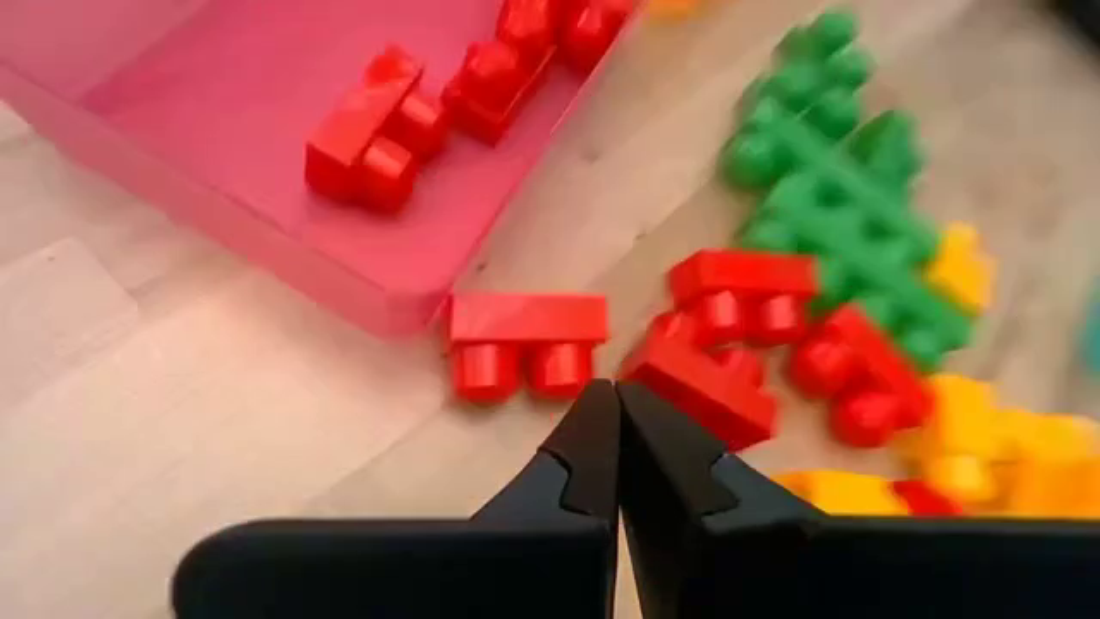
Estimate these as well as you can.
Prompt: In a left-right flipped copy of this picture, which side would the red block at (746,291) be on relative to the yellow block at (959,267), left or right?
Response: right

Prompt: After a 180-degree roll of the camera about its lens axis, is the yellow block at (959,267) pictured to the left or right of the red block at (746,291)?
Response: left

